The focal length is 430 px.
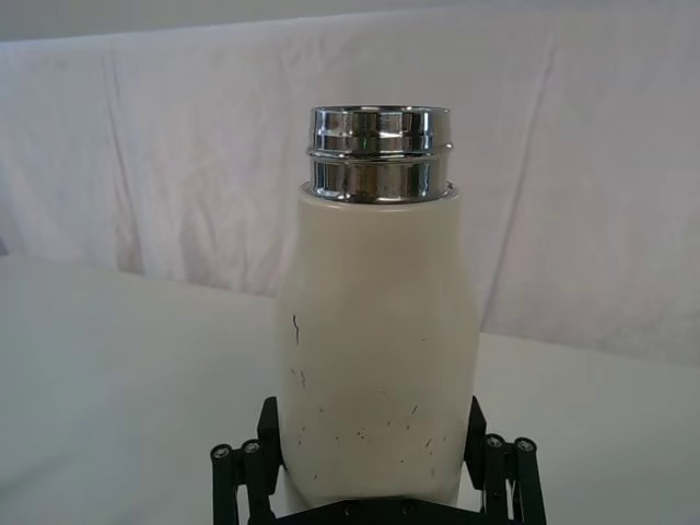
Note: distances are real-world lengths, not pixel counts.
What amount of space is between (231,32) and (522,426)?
0.509 meters

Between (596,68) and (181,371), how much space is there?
0.460 meters

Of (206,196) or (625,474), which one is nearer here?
(625,474)

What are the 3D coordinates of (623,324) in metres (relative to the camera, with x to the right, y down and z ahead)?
(0.281, 0.057, 0.445)

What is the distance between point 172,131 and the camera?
56.9 centimetres

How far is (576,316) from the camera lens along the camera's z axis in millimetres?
457

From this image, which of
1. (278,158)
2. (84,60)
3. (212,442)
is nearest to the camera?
(212,442)

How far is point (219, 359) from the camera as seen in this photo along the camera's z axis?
0.408 meters

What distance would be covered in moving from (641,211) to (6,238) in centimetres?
98.0

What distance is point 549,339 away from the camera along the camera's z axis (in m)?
0.474

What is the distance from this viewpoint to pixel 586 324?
45.7 cm

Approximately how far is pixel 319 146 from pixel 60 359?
0.420m

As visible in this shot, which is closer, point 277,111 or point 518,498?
point 518,498

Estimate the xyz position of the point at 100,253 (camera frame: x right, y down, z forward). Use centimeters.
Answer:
(-41.8, -2.7, 70.5)

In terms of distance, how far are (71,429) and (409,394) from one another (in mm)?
315

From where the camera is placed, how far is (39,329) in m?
0.465

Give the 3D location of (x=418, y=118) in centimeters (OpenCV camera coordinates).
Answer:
(1.6, -3.8, 10.7)

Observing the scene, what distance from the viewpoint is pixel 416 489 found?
0.139 metres

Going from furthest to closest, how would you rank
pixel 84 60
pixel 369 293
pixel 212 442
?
pixel 84 60, pixel 212 442, pixel 369 293

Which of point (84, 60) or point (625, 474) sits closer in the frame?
point (625, 474)

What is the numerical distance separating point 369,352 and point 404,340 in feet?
0.033

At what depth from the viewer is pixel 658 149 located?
0.384 m

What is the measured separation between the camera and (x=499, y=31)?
395mm
